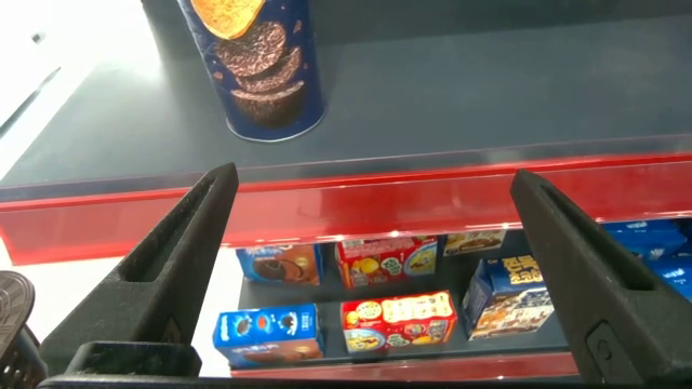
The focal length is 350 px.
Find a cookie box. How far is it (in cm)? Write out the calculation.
Location: (393, 322)
Edges: (343, 328), (455, 315)
Apparent span = √((455 − 343)² + (328 − 315)²) = 113 px
True span ≈ 14.5 cm
Depth = focal length × true span ÷ apparent span = 350 × 14.5 ÷ 113 = 44.9 cm
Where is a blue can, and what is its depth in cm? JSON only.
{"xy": [251, 32], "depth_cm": 16.7}
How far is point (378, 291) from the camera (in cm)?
56.6
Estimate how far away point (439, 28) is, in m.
0.294
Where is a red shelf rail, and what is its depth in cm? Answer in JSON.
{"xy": [443, 200], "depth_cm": 20.1}
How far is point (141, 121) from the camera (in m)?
0.240
